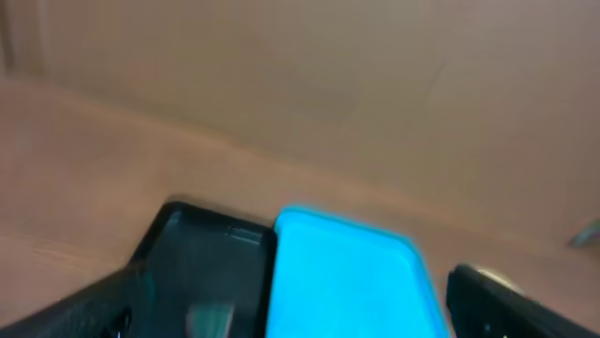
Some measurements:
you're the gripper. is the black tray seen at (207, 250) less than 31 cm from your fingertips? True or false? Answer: false
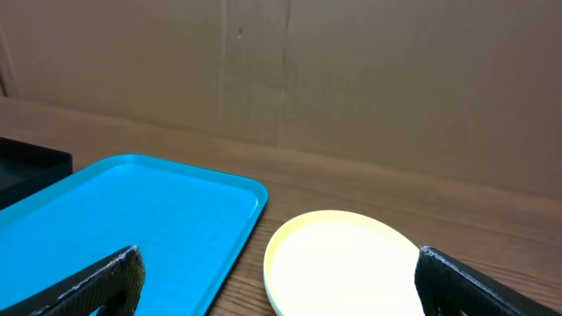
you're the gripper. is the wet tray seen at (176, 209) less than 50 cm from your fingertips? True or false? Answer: true
